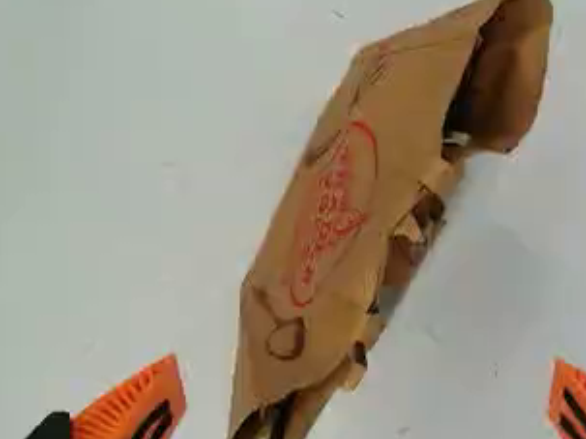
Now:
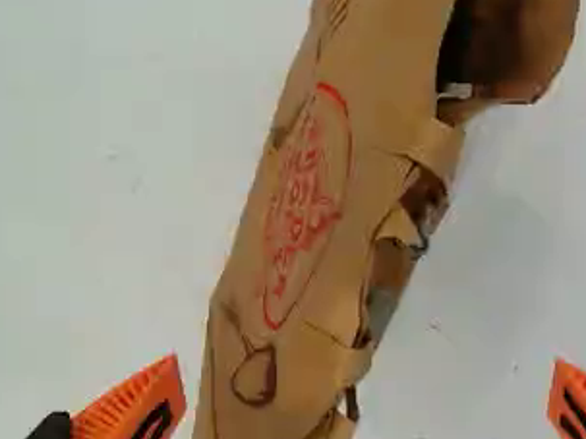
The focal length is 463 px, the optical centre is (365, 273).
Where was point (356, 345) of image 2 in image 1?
[371, 311]
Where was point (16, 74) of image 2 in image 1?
[97, 86]
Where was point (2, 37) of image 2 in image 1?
[90, 55]
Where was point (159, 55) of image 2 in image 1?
[220, 83]
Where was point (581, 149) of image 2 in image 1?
[560, 192]
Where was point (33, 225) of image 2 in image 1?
[94, 213]
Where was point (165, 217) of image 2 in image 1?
[208, 216]
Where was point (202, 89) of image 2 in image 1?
[252, 114]
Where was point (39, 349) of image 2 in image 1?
[84, 320]
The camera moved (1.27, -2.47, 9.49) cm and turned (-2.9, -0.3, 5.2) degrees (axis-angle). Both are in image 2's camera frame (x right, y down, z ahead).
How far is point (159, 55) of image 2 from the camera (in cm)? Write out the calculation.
Match in image 1: (220, 83)
Lens distortion: small
Without the rotation = (220, 83) rotated by (2.9, 0.3, -5.2) degrees = (202, 70)
Shift in x = 202 - 159 = 43 px
Pixels from centre = 202 - 365 = -163 px
Depth = (focal length * move right - pixels from centre * move ahead) / shift = (463 * 1.27 - (-163) * 9.49) / 43 = (588.01 - (-1546.87)) / 43 = 2134.88 / 43 = 49.6 cm
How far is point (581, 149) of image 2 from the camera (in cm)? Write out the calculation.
Match in image 1: (560, 192)
Lens distortion: small
Without the rotation = (560, 192) rotated by (2.9, 0.3, -5.2) degrees = (556, 150)
Shift in x = 556 - 581 = -25 px
Pixels from centre = 556 - 365 = 191 px
Depth = (focal length * move right - pixels from centre * move ahead) / shift = (463 * 1.27 - 191 * 9.49) / (-25) = (588.01 - 1812.59) / (-25) = -1224.58 / (-25) = 49.0 cm
